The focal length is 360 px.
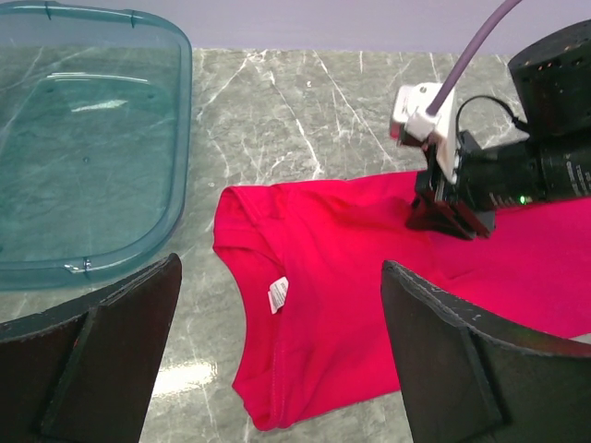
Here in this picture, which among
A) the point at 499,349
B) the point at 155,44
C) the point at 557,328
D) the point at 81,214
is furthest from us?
the point at 155,44

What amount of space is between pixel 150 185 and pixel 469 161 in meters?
0.348

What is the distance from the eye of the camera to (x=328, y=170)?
1.629 ft

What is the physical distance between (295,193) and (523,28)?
2.052 ft

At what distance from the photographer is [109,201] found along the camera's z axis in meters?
0.413

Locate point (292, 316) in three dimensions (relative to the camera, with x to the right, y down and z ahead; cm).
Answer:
(-0.2, 9.0, 35.4)

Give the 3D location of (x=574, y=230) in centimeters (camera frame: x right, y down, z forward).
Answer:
(40.8, 0.9, 52.0)

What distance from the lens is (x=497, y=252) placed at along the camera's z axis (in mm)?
473

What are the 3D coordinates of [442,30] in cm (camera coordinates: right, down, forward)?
(27.6, -35.8, 66.4)

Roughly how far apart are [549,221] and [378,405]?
1.240 ft

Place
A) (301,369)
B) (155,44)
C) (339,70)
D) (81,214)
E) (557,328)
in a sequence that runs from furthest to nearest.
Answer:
(339,70) → (155,44) → (557,328) → (81,214) → (301,369)

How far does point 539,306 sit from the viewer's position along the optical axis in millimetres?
441

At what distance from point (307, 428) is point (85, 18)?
55.4 centimetres

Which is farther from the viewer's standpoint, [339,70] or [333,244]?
[339,70]

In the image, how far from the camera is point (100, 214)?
0.403 m

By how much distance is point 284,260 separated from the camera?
15.63 inches

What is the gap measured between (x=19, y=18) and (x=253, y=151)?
32.8 centimetres

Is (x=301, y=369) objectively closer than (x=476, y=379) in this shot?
No

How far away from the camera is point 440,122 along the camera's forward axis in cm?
27.2

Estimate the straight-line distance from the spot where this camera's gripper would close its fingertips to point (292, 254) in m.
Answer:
0.255

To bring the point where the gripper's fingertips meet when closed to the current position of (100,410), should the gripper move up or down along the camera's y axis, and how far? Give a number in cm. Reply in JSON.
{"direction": "down", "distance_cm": 2.9}

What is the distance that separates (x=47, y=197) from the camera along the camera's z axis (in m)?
0.403

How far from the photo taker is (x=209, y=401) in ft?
1.084

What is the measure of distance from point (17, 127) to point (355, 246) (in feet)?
1.441

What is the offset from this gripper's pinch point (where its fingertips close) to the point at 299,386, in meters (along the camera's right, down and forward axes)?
(0.011, 0.127, 0.172)

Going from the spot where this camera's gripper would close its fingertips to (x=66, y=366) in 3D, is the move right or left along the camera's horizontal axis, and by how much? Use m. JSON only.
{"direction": "left", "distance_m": 0.043}
